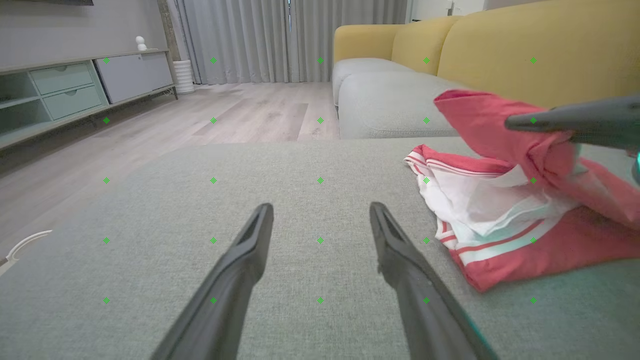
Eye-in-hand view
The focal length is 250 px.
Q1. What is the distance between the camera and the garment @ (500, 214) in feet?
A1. 0.7 feet

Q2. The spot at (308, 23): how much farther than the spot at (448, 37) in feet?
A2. 5.9 feet

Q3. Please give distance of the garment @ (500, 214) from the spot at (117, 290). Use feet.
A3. 1.1 feet

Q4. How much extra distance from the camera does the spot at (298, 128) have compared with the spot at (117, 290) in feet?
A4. 4.9 feet

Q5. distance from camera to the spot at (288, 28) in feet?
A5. 10.5 feet

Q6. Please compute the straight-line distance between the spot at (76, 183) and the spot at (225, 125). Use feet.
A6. 3.1 feet

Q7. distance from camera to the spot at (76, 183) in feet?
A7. 3.6 feet

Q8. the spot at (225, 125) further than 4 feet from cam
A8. Yes

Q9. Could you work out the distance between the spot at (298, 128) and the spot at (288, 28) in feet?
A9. 7.5 feet

